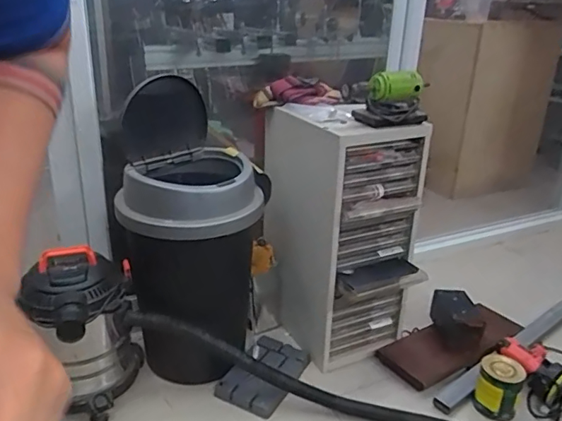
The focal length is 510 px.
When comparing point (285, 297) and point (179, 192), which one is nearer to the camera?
point (179, 192)

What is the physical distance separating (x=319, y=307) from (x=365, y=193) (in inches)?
14.16

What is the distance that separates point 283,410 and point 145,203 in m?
0.644

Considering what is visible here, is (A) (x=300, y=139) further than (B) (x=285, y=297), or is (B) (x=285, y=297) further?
(B) (x=285, y=297)

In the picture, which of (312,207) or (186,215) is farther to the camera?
(312,207)

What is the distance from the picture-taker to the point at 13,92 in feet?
1.187

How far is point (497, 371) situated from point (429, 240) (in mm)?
1161

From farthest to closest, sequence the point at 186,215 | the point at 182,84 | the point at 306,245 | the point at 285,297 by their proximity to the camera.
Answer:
1. the point at 285,297
2. the point at 306,245
3. the point at 182,84
4. the point at 186,215

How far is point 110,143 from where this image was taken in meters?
1.367

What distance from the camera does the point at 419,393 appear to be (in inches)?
55.96

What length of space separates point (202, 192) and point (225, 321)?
375mm

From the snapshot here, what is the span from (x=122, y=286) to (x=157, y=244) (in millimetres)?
151

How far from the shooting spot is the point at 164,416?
1305 millimetres

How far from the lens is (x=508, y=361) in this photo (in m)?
1.377

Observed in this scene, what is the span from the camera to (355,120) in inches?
51.40

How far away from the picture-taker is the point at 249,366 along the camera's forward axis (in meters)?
1.293

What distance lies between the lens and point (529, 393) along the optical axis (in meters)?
1.410

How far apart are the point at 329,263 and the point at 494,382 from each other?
0.519m

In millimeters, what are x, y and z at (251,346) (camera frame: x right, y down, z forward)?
(-93, 426, 1596)

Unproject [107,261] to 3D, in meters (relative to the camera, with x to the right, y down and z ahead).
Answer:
(-0.452, 0.132, 1.313)

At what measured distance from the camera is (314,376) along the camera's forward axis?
1.529 metres

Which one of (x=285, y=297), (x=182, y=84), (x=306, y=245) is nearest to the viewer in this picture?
(x=182, y=84)

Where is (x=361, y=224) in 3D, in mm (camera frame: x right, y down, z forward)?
(212, 36, 1355)
